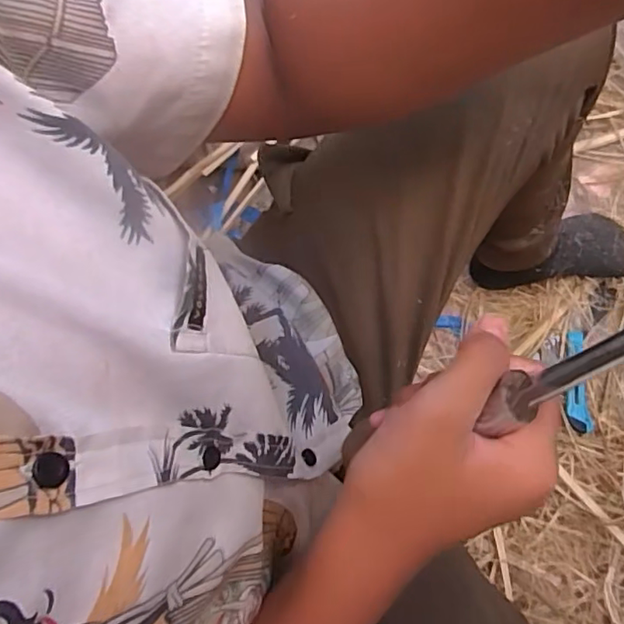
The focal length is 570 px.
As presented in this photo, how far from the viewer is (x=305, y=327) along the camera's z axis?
1.370 ft

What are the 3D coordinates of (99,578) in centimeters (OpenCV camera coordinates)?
(-7.3, 9.3, 20.0)

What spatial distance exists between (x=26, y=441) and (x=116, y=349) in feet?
0.167

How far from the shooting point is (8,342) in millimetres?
193

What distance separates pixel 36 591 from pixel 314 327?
10.37 inches

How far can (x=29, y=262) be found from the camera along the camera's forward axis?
8.05 inches

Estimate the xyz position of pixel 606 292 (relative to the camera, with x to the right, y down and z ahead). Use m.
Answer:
(0.417, -0.027, 0.766)

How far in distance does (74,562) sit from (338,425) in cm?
20.0

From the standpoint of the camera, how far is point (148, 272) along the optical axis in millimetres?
247

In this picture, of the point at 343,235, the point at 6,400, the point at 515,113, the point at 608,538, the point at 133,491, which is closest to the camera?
the point at 6,400

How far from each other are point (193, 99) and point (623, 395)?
68.1 cm

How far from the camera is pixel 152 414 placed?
237 mm

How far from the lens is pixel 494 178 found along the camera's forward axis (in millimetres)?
408

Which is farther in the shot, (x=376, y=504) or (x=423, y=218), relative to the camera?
(x=423, y=218)

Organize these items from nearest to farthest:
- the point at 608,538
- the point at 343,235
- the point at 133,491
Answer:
the point at 133,491, the point at 343,235, the point at 608,538

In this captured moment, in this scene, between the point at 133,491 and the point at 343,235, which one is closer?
the point at 133,491

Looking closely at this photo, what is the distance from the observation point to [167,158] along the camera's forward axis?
297 mm

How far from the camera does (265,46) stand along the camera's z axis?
277 mm

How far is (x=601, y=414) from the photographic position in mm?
696

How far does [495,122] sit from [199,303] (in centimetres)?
24.9

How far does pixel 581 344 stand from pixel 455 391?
59.8cm

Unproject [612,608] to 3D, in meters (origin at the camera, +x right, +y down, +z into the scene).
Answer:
(0.348, 0.342, 0.612)
